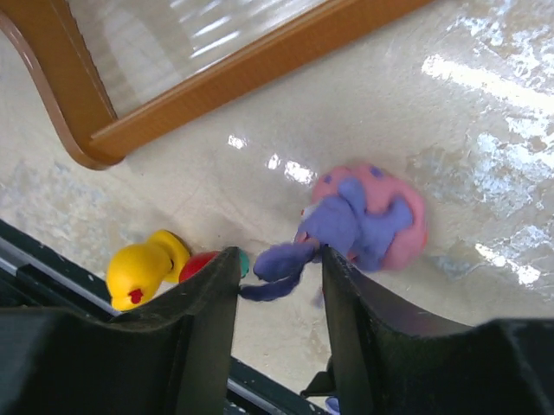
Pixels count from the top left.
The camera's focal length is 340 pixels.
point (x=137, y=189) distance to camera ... 25 cm.
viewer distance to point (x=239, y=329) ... 25 cm.
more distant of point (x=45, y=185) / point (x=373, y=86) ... Point (x=45, y=185).
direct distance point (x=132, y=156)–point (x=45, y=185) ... 10 cm.
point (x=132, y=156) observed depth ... 24 cm.
